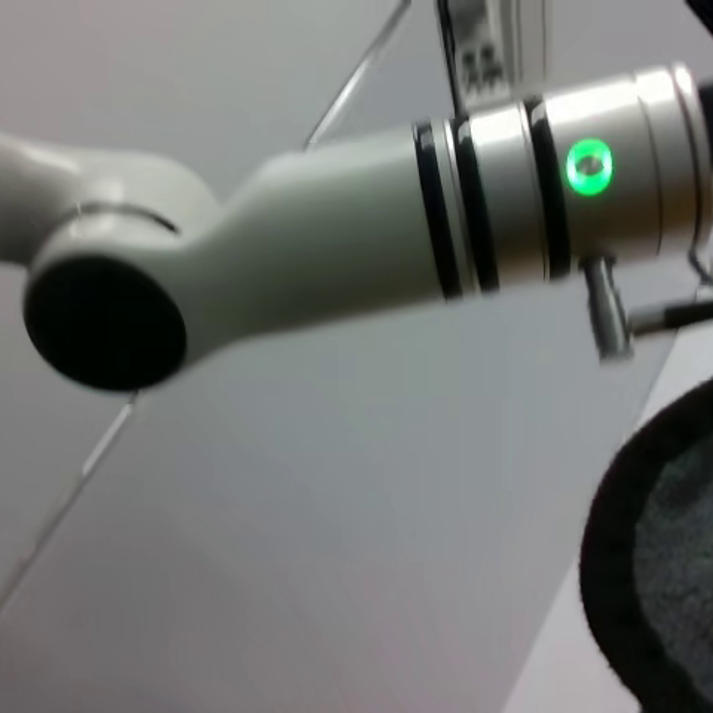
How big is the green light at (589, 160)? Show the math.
Physical size ≈ 1.8 cm
Endpoints: (589, 138), (589, 195)
Apparent size = 195 - 138 = 57 px
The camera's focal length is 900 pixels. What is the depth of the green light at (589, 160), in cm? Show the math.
Depth = focal length × physical size / apparent size = 900 × 1.8 / 57 = 28.4 cm
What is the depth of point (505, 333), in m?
0.743
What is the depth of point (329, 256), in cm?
30.2
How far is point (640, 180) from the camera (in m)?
0.290
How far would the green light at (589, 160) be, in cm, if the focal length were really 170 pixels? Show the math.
Depth = focal length × physical size / apparent size = 170 × 1.8 / 57 = 5.4 cm
